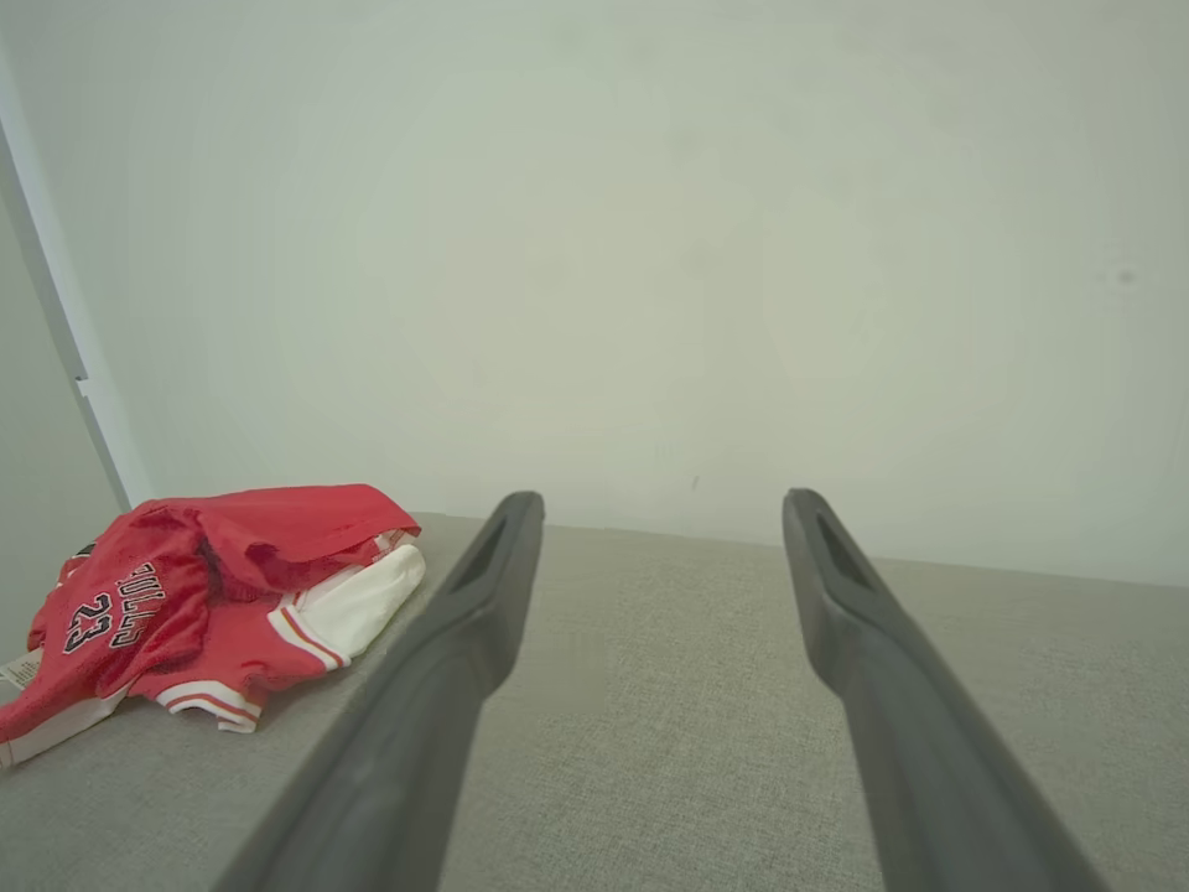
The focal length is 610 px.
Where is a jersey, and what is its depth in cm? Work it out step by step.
Pixel: (201, 584)
Endpoints: (27, 643), (421, 582)
Apparent span = √((421 - 27)² + (643 - 582)²) = 399 px
Actual span ≈ 26.5 cm
Distance from the camera = focal length · actual span / apparent span = 610 · 26.5 / 399 = 40.5 cm
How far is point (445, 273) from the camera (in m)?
0.67
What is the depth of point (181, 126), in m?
0.73
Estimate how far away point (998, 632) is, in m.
0.34
